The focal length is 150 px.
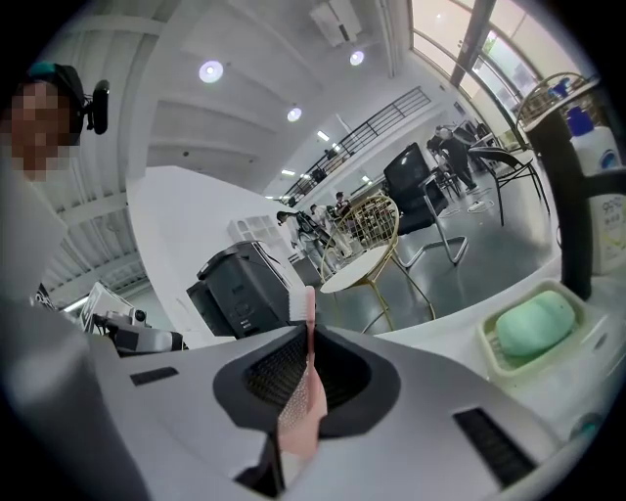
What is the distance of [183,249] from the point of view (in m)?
1.71

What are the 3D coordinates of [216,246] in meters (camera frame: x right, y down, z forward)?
(-1.589, -0.100, 2.184)

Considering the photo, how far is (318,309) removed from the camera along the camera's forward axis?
1740mm

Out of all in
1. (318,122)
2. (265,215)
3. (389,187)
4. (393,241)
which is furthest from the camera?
(318,122)

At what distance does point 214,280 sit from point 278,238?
2123 mm

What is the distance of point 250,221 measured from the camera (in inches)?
109.61

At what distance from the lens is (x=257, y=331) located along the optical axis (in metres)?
1.07

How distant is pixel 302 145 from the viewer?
518.7 cm

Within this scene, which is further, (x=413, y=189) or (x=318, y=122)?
(x=318, y=122)

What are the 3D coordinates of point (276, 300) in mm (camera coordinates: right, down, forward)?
(-300, 401, 1158)

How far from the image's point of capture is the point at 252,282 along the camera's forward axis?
1097mm

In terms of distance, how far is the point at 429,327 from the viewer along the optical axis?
0.16m

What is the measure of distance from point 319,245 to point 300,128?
5.04 metres

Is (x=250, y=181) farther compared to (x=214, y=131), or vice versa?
(x=250, y=181)

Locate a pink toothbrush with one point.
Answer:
(298, 406)

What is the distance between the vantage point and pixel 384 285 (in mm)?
1318

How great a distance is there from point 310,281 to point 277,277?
1656 mm

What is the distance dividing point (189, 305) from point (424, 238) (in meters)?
2.69
